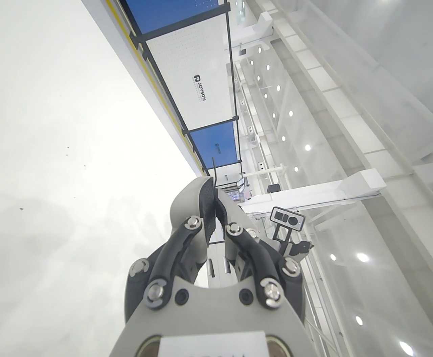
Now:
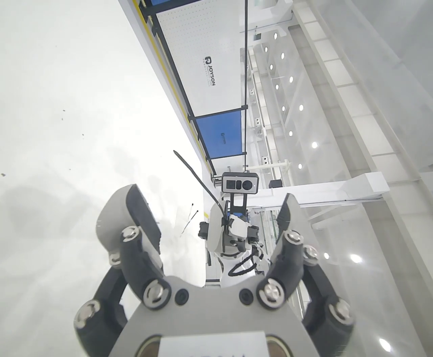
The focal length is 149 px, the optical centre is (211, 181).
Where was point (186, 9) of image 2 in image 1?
[173, 36]
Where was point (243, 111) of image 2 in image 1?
[234, 121]
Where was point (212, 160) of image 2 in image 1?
[209, 170]
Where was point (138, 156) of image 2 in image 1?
[136, 179]
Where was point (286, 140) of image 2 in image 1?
[279, 145]
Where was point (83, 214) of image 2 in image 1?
[87, 239]
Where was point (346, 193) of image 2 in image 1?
[344, 192]
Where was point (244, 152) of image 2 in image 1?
[239, 160]
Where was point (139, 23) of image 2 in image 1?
[131, 51]
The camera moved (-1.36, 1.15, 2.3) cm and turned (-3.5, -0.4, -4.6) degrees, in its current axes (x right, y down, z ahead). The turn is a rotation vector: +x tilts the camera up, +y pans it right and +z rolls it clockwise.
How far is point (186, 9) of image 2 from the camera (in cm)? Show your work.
In image 1: (173, 36)
Lens distortion: small
Without the rotation = (173, 36) rotated by (3.5, 0.4, 4.6) degrees = (185, 15)
Parallax in y = 15 − 9 = 6 px, too small to triangulate
Estimated depth ≈ 124.6 cm
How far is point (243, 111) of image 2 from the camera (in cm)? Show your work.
In image 1: (234, 121)
Lens distortion: small
Without the rotation = (234, 121) rotated by (3.5, 0.4, 4.6) degrees = (241, 112)
Parallax in x = 241 − 243 = -2 px, too small to triangulate
Estimated depth ≈ 199.7 cm
